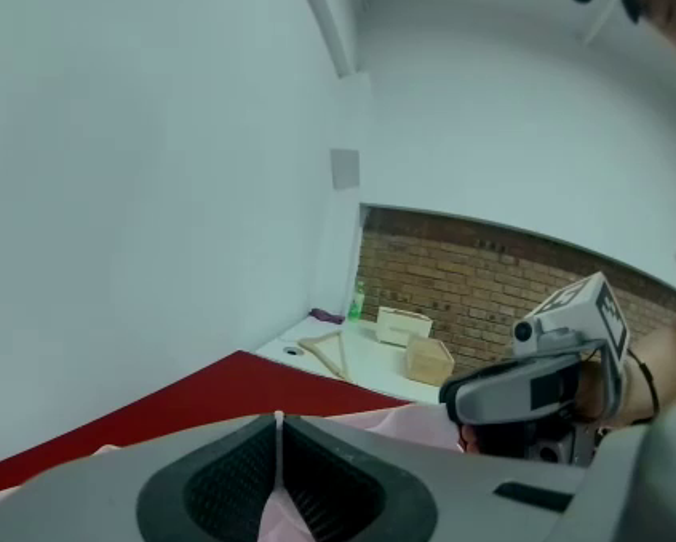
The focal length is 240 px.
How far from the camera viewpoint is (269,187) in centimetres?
66.3

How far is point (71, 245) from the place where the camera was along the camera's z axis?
0.179 meters

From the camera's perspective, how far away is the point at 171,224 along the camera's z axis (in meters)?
0.342

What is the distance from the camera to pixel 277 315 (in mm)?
823

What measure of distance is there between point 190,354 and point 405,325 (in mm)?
759

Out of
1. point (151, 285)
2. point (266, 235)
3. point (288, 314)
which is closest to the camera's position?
point (151, 285)

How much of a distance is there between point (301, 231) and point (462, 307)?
108.0 centimetres

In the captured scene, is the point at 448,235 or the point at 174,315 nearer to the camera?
the point at 174,315

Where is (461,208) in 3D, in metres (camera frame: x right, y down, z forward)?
(0.667, -0.338, 1.299)

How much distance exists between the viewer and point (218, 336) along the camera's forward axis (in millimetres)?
505

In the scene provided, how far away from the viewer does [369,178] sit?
1.347m

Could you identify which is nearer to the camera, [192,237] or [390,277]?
[192,237]

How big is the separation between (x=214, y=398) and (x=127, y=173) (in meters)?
0.404

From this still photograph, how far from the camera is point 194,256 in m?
0.407

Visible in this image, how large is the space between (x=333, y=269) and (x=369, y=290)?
1.107 feet

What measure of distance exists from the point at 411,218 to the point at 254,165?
1116 mm

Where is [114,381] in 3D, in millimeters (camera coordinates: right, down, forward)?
(-330, 164, 239)

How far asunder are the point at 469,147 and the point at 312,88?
905mm

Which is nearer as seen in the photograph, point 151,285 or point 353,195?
point 151,285

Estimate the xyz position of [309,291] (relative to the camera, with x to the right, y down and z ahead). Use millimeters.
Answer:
(-135, 99, 1152)

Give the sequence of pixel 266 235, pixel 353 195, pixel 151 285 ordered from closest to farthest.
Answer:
pixel 151 285
pixel 266 235
pixel 353 195

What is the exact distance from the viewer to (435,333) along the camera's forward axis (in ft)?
4.768

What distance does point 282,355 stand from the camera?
62.9 centimetres
